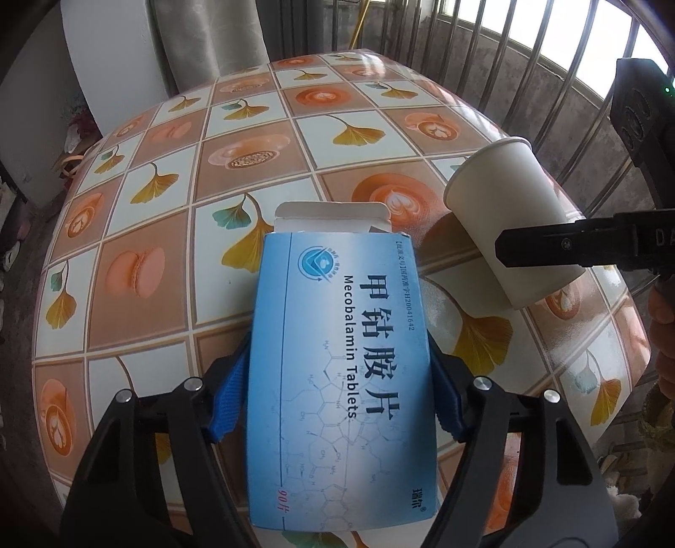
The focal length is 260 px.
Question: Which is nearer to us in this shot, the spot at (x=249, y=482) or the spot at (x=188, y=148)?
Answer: Looks like the spot at (x=249, y=482).

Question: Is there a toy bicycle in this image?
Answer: no

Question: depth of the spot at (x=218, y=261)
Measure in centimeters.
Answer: It's about 14.6 cm away.

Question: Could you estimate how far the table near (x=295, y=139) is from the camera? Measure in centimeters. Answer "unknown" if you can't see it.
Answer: Its depth is about 21.1 cm.

